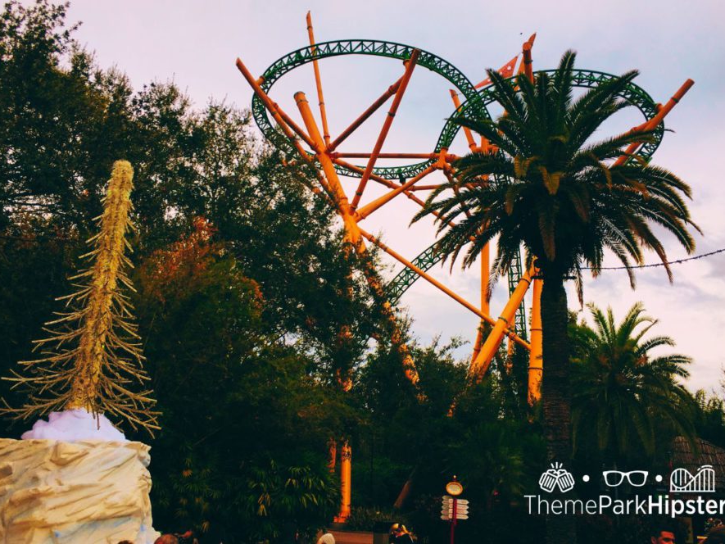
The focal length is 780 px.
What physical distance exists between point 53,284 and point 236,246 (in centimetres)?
952

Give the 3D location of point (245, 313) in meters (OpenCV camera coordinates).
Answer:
(-2.67, 0.94, 17.70)

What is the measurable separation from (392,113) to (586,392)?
10874mm

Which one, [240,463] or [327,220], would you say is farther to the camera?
[327,220]

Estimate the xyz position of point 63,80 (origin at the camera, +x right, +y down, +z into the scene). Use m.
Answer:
(-7.75, -4.96, 20.11)

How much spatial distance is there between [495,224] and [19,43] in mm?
12423

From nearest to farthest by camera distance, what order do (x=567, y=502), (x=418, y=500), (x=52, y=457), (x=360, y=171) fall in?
(x=52, y=457) < (x=567, y=502) < (x=418, y=500) < (x=360, y=171)

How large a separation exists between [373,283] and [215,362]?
34.9 feet

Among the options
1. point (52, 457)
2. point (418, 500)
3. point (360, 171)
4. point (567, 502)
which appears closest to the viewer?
point (52, 457)

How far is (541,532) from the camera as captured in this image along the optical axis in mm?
22201

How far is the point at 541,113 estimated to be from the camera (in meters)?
16.4

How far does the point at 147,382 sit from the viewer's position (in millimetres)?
15784

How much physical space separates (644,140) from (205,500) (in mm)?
11736

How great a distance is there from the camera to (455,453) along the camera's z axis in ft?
78.2

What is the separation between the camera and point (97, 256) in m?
8.99

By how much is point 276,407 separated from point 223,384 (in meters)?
1.26

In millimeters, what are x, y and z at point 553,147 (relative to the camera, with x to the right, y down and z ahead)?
(3991, -2612, 16217)

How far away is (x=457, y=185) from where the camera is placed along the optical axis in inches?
694

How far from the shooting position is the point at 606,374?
24.4 meters

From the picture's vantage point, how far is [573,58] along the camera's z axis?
53.4 ft

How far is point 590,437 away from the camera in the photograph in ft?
81.7

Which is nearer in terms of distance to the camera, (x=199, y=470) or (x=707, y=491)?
(x=199, y=470)
